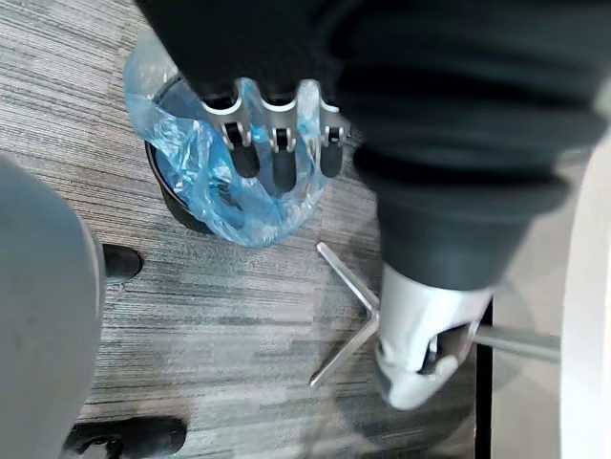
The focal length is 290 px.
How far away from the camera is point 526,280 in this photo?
2.546ft

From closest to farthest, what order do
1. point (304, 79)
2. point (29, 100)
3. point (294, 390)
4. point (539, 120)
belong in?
1. point (539, 120)
2. point (304, 79)
3. point (29, 100)
4. point (294, 390)

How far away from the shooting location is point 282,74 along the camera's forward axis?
6.6 cm

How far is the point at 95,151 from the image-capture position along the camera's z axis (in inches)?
19.85

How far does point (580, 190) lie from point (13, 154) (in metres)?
0.722

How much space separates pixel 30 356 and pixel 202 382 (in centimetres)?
49.3

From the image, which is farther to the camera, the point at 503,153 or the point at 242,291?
the point at 242,291

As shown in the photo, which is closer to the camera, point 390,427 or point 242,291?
point 242,291

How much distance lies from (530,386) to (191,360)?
79.6cm

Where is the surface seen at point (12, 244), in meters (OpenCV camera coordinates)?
(-0.138, 0.004, 0.130)

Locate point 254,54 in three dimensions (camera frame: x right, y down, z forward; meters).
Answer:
(-0.013, -0.039, 0.063)

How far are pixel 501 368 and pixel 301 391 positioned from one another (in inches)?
21.58

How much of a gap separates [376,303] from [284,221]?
41.2 centimetres

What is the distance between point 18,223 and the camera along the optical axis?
0.137m

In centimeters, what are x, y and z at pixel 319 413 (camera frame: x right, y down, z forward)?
(0.8, 41.1, 67.2)

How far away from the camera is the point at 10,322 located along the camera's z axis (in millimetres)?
122

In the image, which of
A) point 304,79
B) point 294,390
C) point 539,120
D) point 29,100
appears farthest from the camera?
point 294,390

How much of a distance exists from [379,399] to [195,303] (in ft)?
1.752

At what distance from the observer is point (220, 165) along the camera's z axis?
1.122ft

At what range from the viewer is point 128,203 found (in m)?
0.522

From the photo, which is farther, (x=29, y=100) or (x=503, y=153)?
(x=29, y=100)

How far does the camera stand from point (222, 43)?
0.061m

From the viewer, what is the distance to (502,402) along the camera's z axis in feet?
2.500
